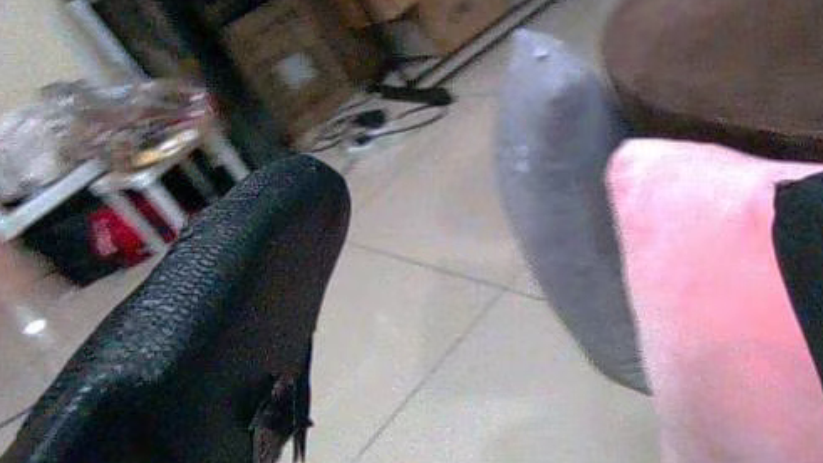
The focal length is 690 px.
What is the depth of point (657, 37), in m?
0.65
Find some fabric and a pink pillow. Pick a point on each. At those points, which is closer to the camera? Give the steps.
Fabric: pixel (560, 124), depth ~ 65.6 cm
Pink pillow: pixel (751, 430), depth ~ 48.4 cm
Comparison: 48.4 < 65.6
Closer: pink pillow
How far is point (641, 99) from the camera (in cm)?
64.8
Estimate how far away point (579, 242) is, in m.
0.71
